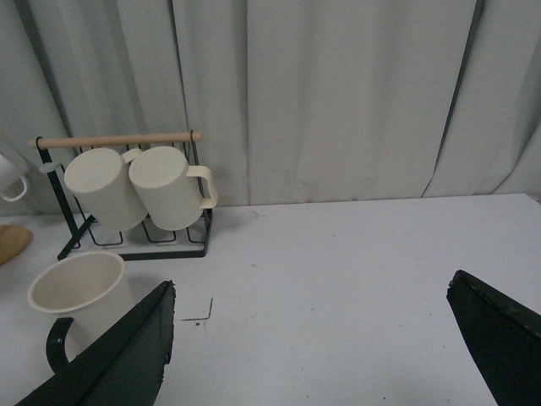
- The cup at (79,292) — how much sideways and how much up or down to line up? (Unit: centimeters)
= 24.1 left / 22.2 down
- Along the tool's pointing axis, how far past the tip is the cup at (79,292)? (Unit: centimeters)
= 22.1
